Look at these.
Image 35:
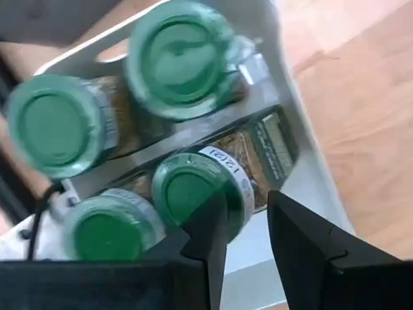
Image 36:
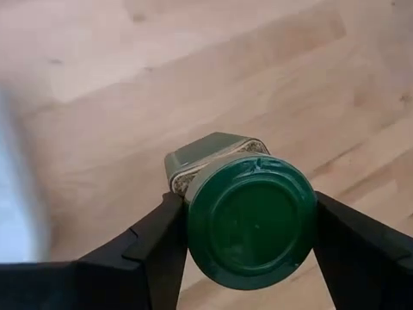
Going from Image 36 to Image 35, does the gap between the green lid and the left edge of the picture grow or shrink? shrink
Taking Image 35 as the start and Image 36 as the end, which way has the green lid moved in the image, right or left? right
